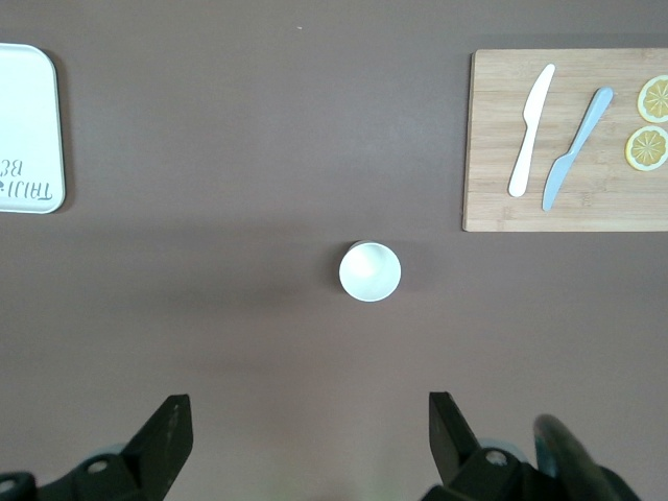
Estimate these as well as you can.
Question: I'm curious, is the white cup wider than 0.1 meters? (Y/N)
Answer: N

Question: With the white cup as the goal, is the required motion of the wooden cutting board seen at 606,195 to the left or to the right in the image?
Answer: left

